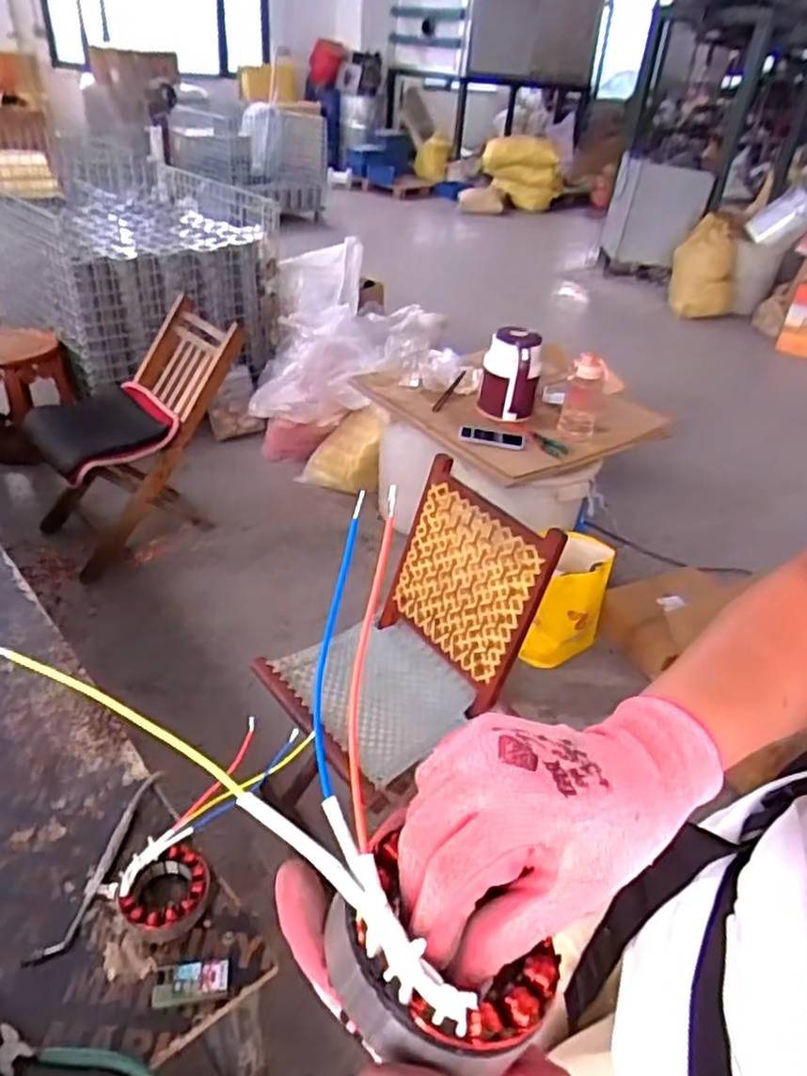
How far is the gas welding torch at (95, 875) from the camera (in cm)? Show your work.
Opposite edges: (159, 774), (34, 965)
Physical size ≈ 24.7 cm
Size in the image = √((159 − 34)² + (965 − 774)²) = 228 px
Focal length ≈ 700 px
Depth = focal length × physical size / size in the image = 700 × 24.7 / 228 = 75.8 cm
